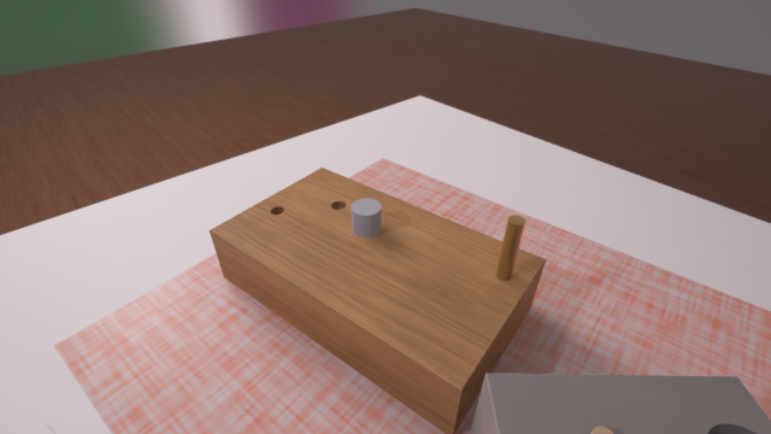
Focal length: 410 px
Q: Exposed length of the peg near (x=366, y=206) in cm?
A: 2.1
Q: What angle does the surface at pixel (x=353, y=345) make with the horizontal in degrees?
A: 90
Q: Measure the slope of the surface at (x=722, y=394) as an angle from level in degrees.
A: 0
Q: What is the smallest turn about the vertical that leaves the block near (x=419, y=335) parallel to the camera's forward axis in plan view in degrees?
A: 53
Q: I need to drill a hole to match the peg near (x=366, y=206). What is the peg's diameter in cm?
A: 2.2
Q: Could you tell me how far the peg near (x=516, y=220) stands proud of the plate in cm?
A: 4.7
